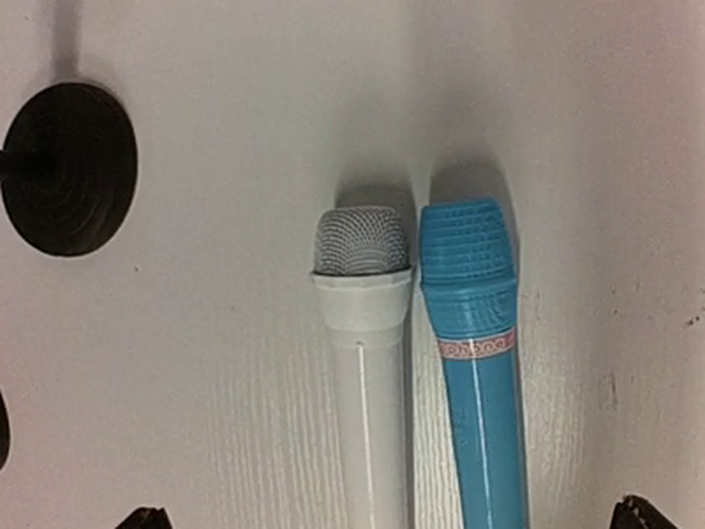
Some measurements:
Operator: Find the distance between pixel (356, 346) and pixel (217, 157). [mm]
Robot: Taking depth into account, pixel (356, 346) and pixel (217, 157) are 135mm apart.
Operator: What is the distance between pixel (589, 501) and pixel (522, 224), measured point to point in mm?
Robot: Taking depth into account, pixel (589, 501) and pixel (522, 224) are 157mm apart.
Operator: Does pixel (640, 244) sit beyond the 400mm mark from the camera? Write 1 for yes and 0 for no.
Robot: 0
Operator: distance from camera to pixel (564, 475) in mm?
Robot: The camera sees pixel (564, 475) at a depth of 300mm.
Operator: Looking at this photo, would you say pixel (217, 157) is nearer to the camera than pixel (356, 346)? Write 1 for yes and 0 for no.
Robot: 0
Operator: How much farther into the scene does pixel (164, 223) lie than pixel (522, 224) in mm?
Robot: Pixel (164, 223) is farther from the camera than pixel (522, 224) by 49mm.
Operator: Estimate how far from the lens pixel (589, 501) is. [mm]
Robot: The distance from the camera to pixel (589, 501) comes out to 298mm.
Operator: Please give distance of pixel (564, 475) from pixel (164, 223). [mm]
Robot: The estimated distance from pixel (164, 223) to pixel (564, 475) is 266mm.
